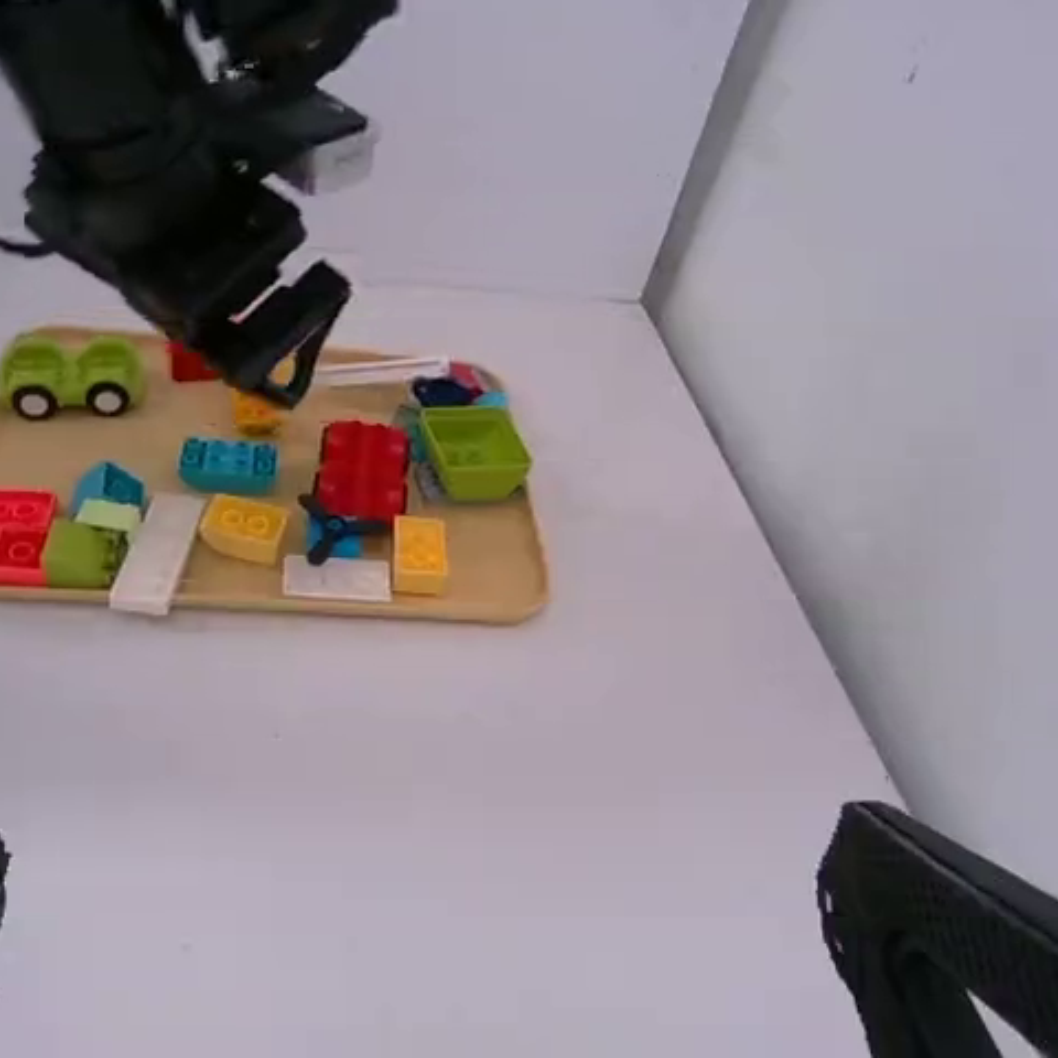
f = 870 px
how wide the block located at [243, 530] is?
About 4.9 cm
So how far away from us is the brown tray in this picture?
About 55.7 cm
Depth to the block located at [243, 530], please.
About 52.9 cm
